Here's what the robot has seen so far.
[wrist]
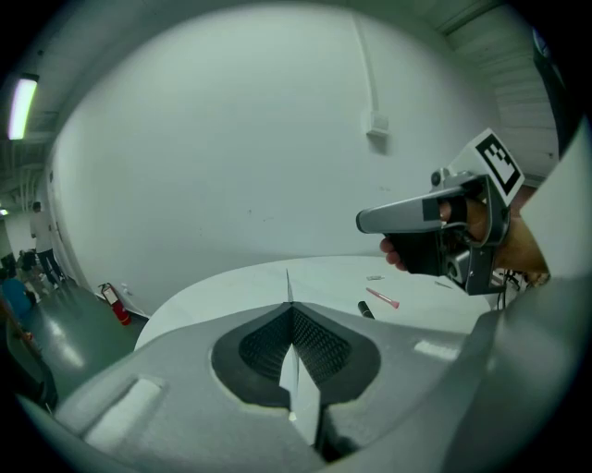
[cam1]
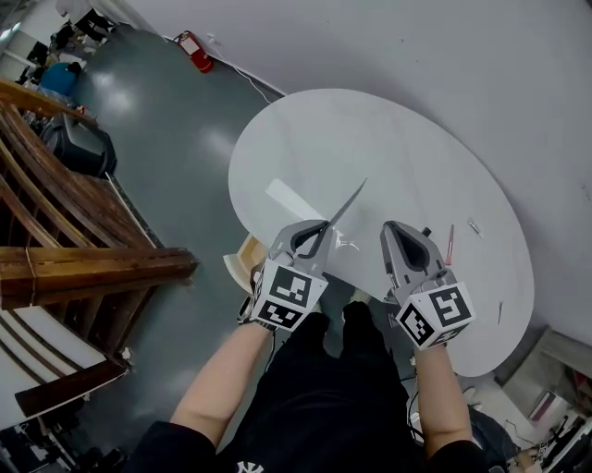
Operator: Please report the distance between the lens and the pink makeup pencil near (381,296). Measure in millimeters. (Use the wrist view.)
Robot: Around 397 millimetres.
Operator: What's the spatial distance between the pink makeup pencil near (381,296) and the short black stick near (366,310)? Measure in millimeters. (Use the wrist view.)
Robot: Around 107 millimetres.
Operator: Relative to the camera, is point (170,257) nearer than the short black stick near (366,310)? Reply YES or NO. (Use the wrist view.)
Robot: NO.
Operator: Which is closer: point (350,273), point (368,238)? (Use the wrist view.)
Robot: Point (350,273).
